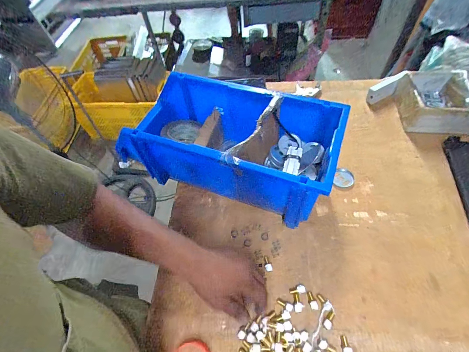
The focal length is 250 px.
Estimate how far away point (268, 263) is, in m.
0.480
